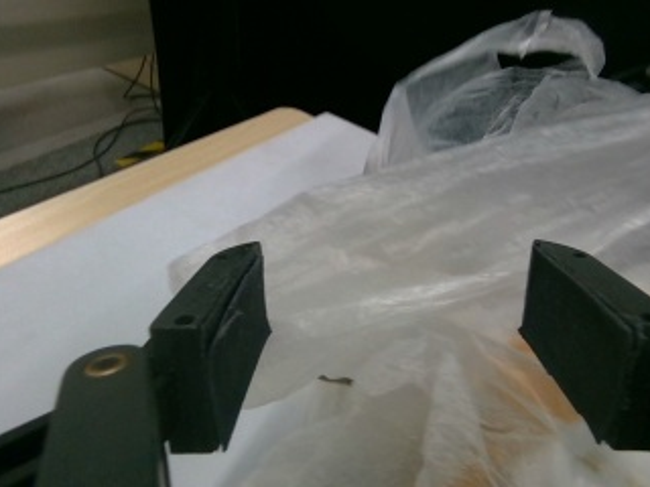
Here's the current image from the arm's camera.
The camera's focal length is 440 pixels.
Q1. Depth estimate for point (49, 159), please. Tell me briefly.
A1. Looks like 161.3 cm.

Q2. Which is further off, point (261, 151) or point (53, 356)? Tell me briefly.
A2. That would be point (261, 151).

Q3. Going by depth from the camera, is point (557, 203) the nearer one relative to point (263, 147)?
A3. Yes.

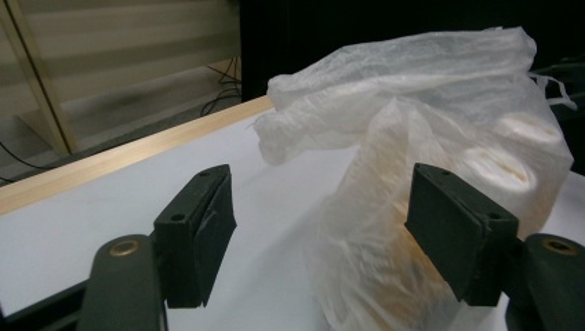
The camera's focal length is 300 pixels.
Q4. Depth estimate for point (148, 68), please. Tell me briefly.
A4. Looks like 153.6 cm.

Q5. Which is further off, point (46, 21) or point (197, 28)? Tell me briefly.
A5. That would be point (197, 28).

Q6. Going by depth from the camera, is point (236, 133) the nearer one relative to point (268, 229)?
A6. No.

